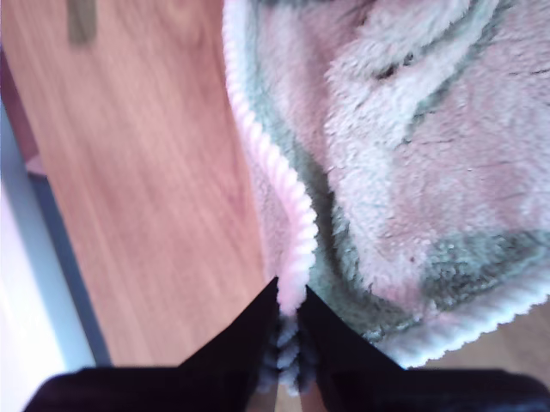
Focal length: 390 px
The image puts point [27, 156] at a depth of 224 mm.
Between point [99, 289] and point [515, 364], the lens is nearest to point [515, 364].
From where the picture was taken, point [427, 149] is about 156 mm away.
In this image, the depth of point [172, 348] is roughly 189 mm.
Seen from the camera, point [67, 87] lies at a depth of 214 mm.
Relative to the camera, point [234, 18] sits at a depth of 163 mm.
